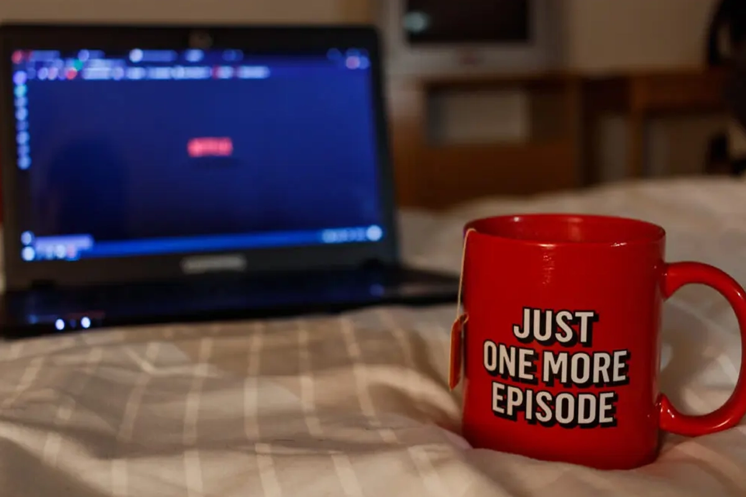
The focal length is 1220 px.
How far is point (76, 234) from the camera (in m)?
0.745
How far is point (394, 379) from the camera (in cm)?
54.3
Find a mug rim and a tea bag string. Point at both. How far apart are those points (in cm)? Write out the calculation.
Mug rim: at (623, 241), depth ≈ 47.1 cm
Tea bag string: at (462, 273), depth ≈ 49.7 cm
Difference in the image plane ≈ 6.2 cm
Depth difference = 49.7 - 47.1 = 2.6 cm
Distance = √(difference in the image plane² + depth difference²) = √(6.2² + 2.6²) = 6.7 cm
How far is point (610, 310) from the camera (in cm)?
47.1
